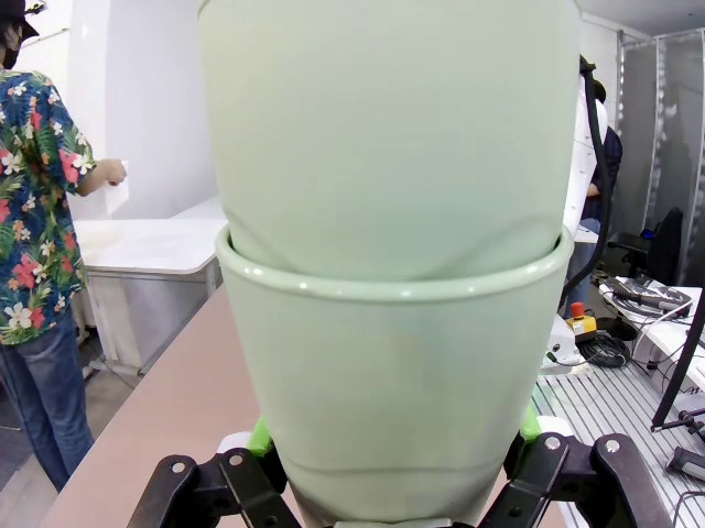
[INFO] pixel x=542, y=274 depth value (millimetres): 67
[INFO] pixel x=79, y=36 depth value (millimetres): 1368
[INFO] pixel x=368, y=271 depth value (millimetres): 65
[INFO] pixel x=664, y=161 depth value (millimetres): 2766
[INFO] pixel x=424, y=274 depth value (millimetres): 65
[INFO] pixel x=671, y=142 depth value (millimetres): 2630
